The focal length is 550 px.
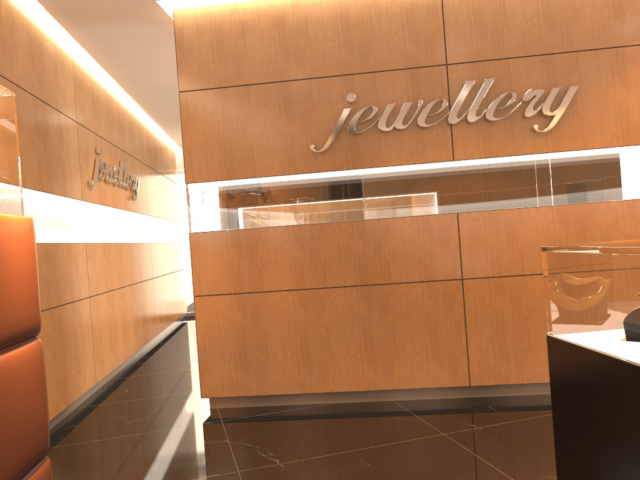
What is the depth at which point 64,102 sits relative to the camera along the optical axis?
4974mm

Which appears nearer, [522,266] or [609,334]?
[609,334]

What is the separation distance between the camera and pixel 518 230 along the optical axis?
167 inches

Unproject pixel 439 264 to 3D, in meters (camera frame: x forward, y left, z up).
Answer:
(4.30, -0.93, -0.19)

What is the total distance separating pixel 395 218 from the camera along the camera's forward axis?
4.34 metres

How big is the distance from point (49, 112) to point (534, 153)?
3.92 m

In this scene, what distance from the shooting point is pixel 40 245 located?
4.24 meters

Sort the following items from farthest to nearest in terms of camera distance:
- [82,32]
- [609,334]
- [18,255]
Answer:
[82,32], [18,255], [609,334]

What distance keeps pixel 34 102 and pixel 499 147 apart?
11.9ft

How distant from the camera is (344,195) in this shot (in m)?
4.38

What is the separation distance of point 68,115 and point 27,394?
3649mm

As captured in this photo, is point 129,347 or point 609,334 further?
point 129,347

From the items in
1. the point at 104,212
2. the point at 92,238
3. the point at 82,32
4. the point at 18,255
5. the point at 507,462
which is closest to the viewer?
the point at 18,255

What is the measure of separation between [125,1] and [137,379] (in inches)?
143

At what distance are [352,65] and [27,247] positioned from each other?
2.96 metres

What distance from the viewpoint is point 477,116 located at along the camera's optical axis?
4.21 m

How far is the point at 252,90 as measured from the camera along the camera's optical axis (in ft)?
14.6

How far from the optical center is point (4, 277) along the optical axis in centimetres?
194

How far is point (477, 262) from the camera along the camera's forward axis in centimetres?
428

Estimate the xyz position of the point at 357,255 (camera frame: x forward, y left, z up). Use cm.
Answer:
(437, -30, -13)

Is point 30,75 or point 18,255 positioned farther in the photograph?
point 30,75

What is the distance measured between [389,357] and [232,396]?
4.28 feet

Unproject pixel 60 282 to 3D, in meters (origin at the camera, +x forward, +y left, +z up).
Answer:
(4.58, 2.14, -0.35)
